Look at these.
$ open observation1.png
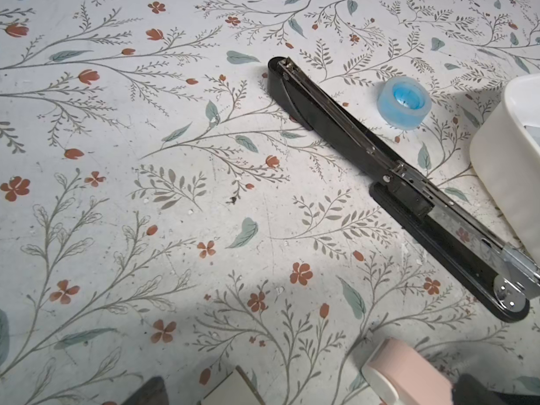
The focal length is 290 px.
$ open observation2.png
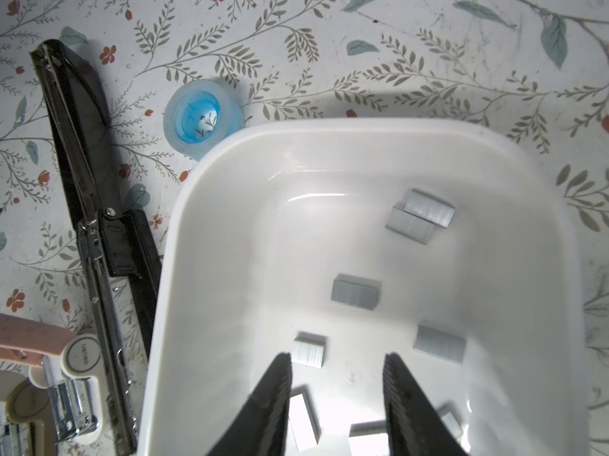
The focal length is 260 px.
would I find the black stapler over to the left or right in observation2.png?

Left.

